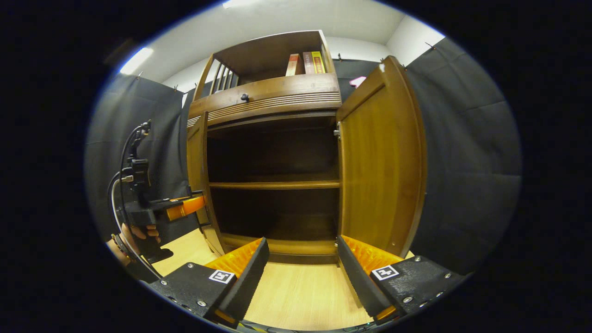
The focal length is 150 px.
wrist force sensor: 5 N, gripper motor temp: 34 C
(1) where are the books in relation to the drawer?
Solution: on the open shelf above it
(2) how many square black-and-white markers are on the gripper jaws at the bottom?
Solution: There are two markers.
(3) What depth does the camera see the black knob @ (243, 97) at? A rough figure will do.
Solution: About 40 cm.
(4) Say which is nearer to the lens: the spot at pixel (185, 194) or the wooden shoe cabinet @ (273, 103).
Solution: The wooden shoe cabinet @ (273, 103).
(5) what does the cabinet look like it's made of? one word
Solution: Wood
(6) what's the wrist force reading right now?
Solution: 5 N
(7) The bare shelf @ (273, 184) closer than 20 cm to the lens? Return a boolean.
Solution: False
